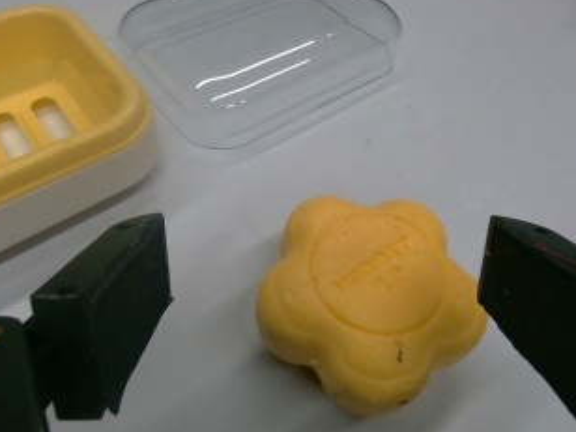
Q: Estimate the camera's range to the point at x=300, y=214. Use a full sentence.
A: The photo places the point at x=300, y=214 at a depth of 12cm.
Q: Pick the farther one: the point at x=333, y=388 or the point at x=245, y=354. Use a full sentence.
A: Depth comparison of the point at x=333, y=388 and the point at x=245, y=354: the farther is the point at x=245, y=354.
Q: Depth estimate for the point at x=210, y=300, please. Use a full sentence.
A: The point at x=210, y=300 lies at roughly 14cm from the camera.
Q: Need to know the nearer one: the point at x=135, y=416 or the point at x=139, y=17. Use a full sentence.
A: Checking the point at x=135, y=416 against the point at x=139, y=17, the one with less depth is the point at x=135, y=416.
Q: How far into the scene is the point at x=414, y=171, counting from the camera? Use a full sentence.
A: From the viewpoint of this photo, the point at x=414, y=171 is 18cm away.
